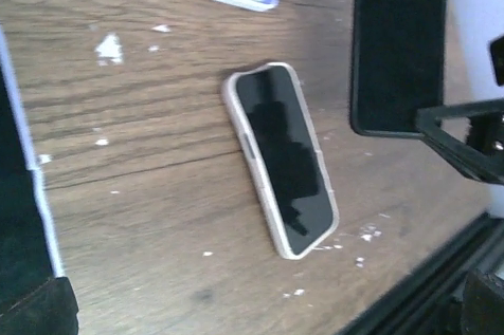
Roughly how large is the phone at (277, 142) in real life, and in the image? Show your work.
Physical size ≈ 15.1 cm
Edges: (255, 70), (311, 248)
Size in pixels = √((311 - 255)² + (248 - 70)²) = 187 px
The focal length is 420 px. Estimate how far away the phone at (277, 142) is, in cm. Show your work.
Depth = focal length × physical size / size in pixels = 420 × 15.1 / 187 = 33.9 cm
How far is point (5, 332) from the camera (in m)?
0.07
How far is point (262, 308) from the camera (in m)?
0.31
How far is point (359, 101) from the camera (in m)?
0.34
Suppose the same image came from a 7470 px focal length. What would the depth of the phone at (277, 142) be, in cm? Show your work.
Depth = focal length × physical size / size in pixels = 7470 × 15.1 / 187 = 603.2 cm
